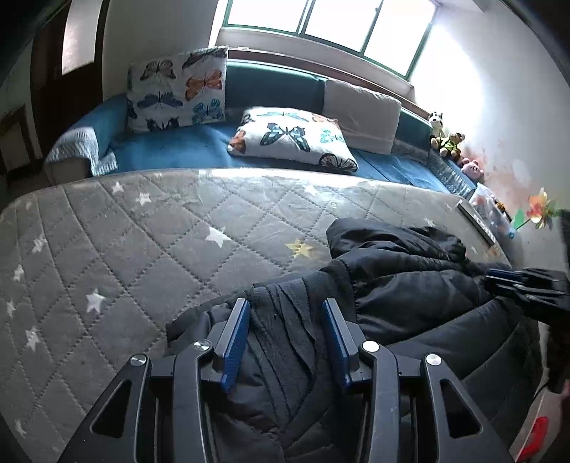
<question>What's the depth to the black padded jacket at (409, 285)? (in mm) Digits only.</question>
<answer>153</answer>
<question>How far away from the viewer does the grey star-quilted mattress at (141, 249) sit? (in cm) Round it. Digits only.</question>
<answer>16</answer>
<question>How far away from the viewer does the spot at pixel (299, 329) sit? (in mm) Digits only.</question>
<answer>125</answer>
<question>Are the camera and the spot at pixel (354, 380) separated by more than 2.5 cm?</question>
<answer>Yep</answer>
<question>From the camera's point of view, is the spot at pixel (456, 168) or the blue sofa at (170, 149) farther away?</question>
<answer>spot at pixel (456, 168)</answer>
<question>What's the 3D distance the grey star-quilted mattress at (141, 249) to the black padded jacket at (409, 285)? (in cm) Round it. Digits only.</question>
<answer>23</answer>
